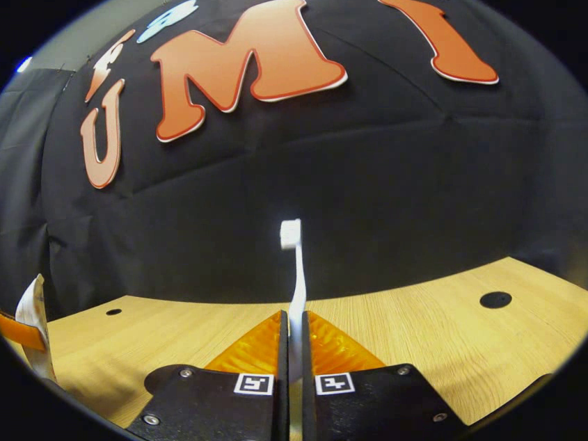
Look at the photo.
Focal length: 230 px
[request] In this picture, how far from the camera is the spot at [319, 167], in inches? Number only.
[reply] 12.9
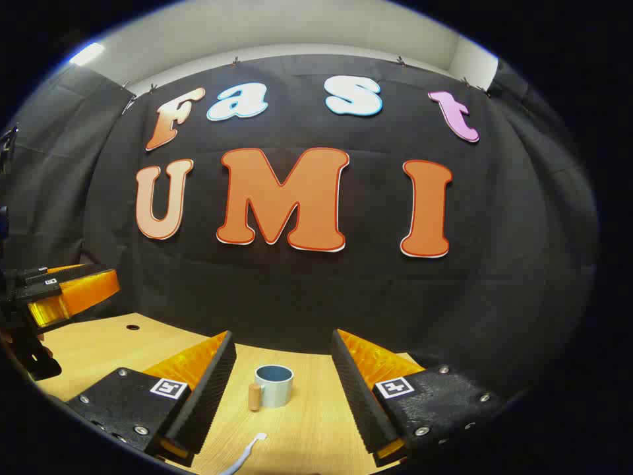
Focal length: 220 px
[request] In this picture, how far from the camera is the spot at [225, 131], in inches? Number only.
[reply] 21.2
